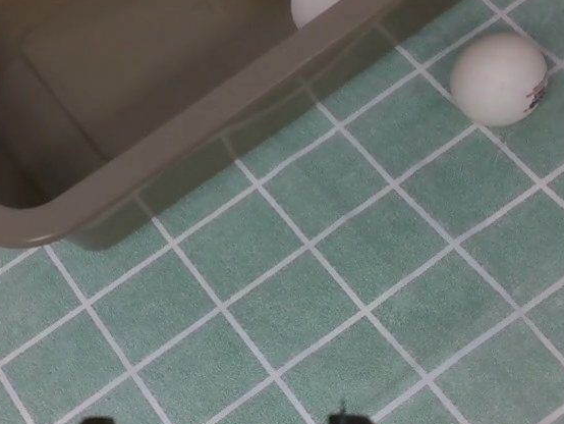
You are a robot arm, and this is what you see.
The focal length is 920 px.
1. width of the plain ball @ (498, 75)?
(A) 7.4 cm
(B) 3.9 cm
B
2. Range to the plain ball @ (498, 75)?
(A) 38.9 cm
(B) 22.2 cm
A
